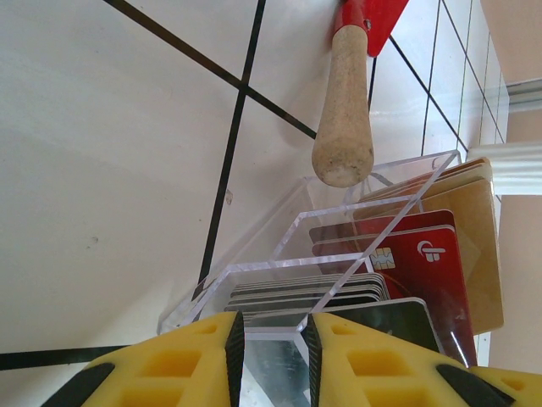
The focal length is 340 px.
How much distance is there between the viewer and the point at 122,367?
0.208 feet

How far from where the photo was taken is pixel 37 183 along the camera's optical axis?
0.276 ft

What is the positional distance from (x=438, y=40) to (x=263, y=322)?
32.0 centimetres

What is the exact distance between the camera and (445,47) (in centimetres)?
32.4

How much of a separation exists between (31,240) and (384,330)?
0.319 ft

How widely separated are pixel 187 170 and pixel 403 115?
19.7cm

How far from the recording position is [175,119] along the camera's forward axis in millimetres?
112

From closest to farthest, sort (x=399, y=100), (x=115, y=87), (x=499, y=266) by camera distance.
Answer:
(x=115, y=87) < (x=499, y=266) < (x=399, y=100)

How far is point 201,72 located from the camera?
119 millimetres

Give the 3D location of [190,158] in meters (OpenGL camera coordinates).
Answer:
(-0.028, 0.016, -0.117)

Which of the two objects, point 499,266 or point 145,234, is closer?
point 145,234

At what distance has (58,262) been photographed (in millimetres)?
88

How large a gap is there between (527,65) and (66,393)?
0.756m

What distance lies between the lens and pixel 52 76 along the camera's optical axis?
8.6 centimetres

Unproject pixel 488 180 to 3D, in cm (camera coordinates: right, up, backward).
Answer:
(8.3, 1.0, -12.6)

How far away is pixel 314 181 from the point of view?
0.556ft

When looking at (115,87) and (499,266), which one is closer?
(115,87)

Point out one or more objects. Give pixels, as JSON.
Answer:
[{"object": "clear plastic box", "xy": [254, 254]}]
